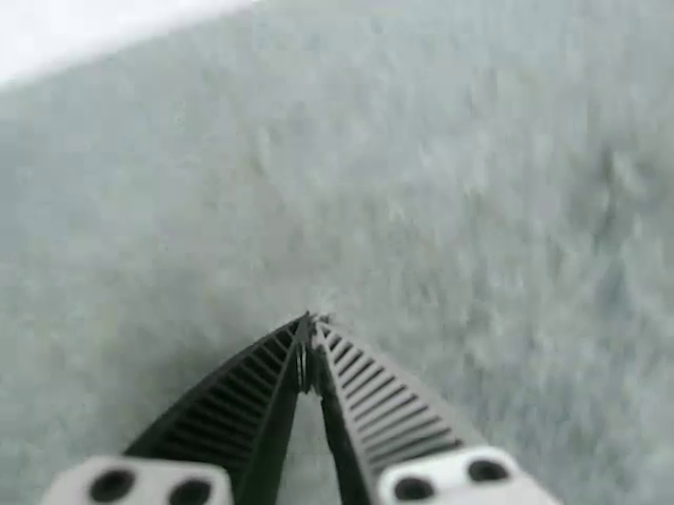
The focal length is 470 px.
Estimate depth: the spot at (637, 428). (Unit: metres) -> 0.167 m.
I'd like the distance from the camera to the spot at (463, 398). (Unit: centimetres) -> 19.0 cm.
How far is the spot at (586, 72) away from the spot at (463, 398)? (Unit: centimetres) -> 19.6 cm.
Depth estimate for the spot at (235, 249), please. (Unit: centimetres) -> 26.9 cm.
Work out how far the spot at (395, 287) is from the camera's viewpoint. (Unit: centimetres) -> 22.5 cm.
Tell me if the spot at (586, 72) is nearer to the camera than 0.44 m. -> Yes.
